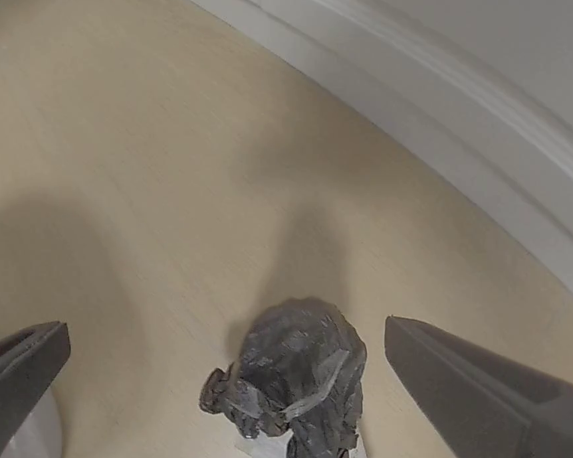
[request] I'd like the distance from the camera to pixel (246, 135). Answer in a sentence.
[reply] The range from the camera to pixel (246, 135) is 0.354 m.
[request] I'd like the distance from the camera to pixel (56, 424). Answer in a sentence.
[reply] The range from the camera to pixel (56, 424) is 0.275 m.
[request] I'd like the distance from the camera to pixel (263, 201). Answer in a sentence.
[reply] The range from the camera to pixel (263, 201) is 0.337 m.
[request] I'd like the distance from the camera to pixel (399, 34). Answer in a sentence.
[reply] The range from the camera to pixel (399, 34) is 0.208 m.
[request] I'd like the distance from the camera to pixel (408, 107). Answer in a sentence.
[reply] The range from the camera to pixel (408, 107) is 0.279 m.
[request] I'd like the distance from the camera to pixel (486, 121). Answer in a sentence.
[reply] The range from the camera to pixel (486, 121) is 0.213 m.
